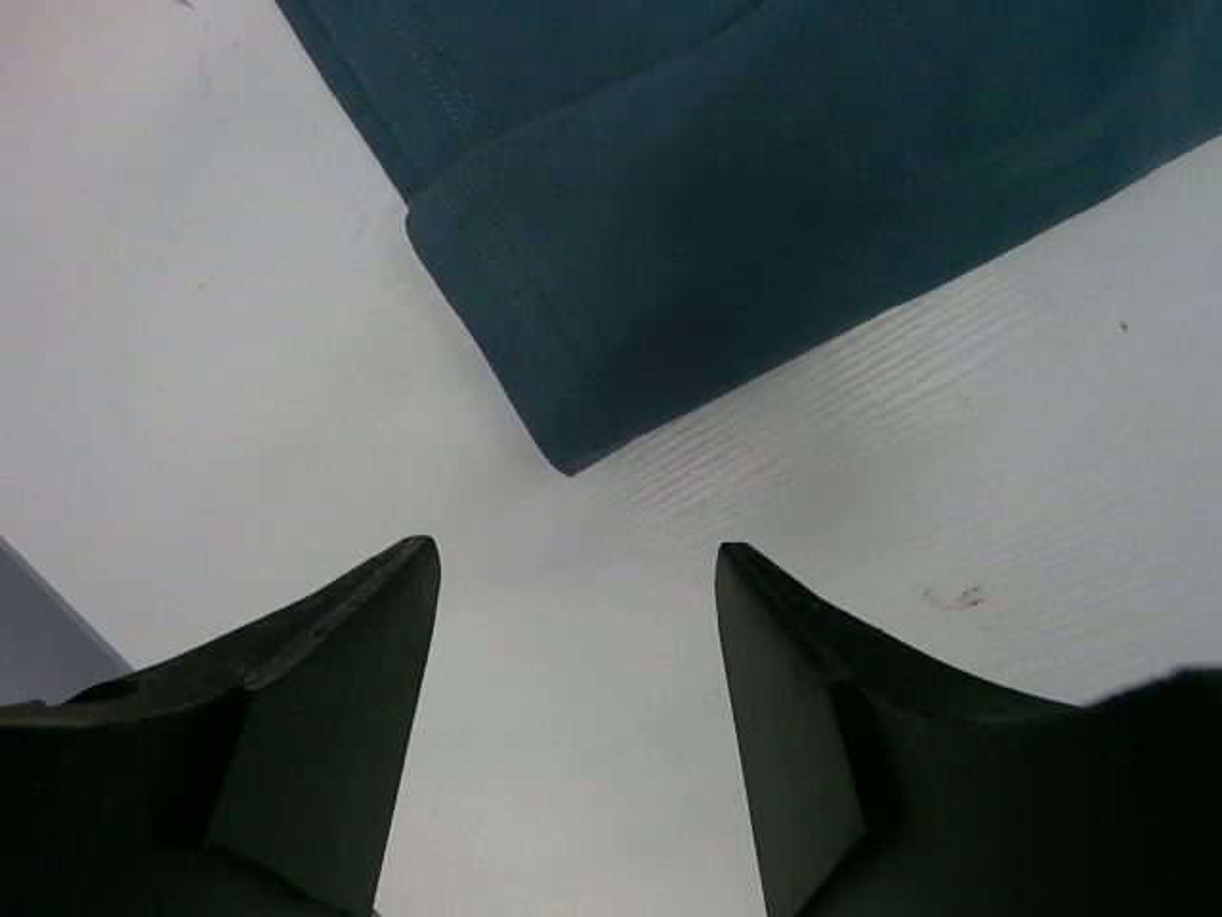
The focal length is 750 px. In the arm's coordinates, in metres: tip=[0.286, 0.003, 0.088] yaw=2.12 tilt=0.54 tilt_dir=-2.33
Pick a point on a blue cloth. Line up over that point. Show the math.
Blue cloth: at (663, 195)
Spot straight below the gripper: (619, 453)
Gap right in the picture ≈ 0.011 m
Gap up in the picture ≈ 0.067 m
Picture right, in the arm's axes = (cos(yaw), sin(yaw)) = (cos(2.12), sin(2.12)) = (-0.522, 0.853)
Picture up, in the arm's axes = (-sin(yaw), cos(yaw)) = (-0.853, -0.522)
Move = gap right · picture right + gap up · picture up = 0.011 · (-0.522, 0.853) + 0.067 · (-0.853, -0.522) = (-0.063, -0.026) m
Target = tip + move = (0.286, 0.003) + (-0.063, -0.026) = (0.223, -0.023) m
Distance to move = √((-0.063)² + (-0.026)²) = 0.068 m
Lined up before the move (within 0.02 m)? 0.068 ≥ 0.02, so no
